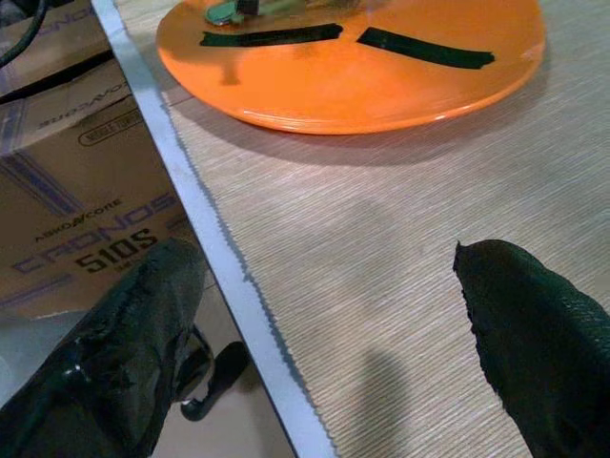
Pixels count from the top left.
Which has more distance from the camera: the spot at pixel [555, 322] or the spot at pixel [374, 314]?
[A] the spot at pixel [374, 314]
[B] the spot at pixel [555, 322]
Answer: A
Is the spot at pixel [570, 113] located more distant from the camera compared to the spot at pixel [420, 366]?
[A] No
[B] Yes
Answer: B
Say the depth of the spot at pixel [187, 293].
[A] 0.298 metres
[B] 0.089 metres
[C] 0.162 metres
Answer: B
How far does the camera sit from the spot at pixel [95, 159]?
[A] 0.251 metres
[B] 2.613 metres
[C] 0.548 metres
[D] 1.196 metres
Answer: C
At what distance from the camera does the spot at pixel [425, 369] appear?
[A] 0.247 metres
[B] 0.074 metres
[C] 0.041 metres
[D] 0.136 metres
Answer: D
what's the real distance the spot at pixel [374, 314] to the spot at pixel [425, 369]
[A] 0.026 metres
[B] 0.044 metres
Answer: A
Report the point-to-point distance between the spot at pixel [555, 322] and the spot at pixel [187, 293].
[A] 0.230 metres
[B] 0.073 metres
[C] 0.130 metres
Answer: B
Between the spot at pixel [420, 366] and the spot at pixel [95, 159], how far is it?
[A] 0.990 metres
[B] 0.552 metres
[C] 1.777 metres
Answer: B
